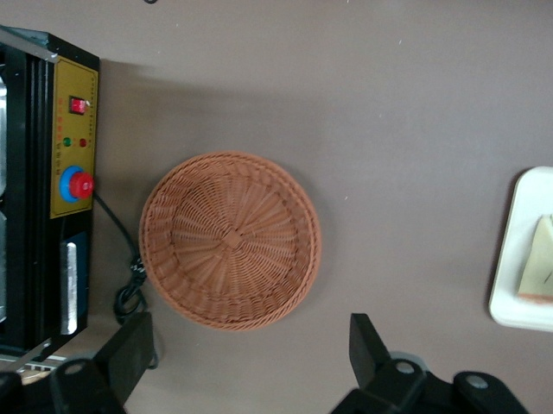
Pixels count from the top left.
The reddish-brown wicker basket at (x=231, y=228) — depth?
~566 mm.

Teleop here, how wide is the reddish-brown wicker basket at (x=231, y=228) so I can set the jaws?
~288 mm.

